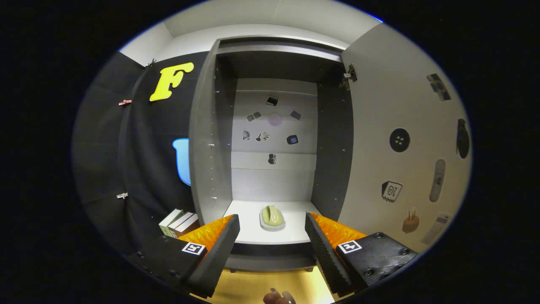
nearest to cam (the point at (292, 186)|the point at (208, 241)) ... The point at (208, 241).
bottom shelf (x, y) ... (249, 228)
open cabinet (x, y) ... (274, 169)
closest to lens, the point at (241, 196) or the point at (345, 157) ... The point at (345, 157).
